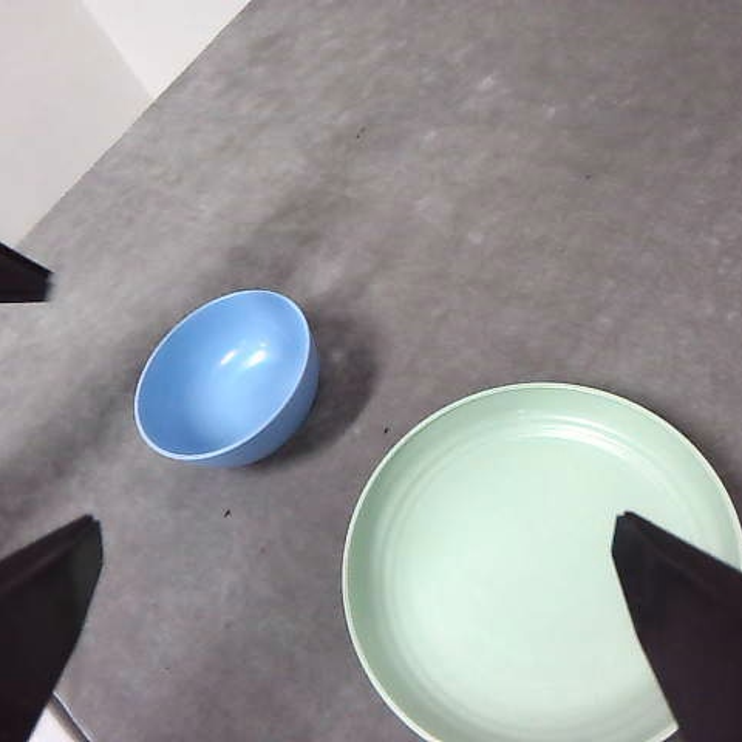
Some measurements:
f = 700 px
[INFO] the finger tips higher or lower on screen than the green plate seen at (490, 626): higher
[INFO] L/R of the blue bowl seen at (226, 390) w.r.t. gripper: left
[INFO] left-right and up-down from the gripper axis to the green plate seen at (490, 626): right by 6.9 centimetres and down by 18.4 centimetres
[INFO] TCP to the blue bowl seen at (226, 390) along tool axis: 37.6 centimetres
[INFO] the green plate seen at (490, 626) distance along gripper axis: 18.6 centimetres
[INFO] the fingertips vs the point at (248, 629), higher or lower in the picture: higher
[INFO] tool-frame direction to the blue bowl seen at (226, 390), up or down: down
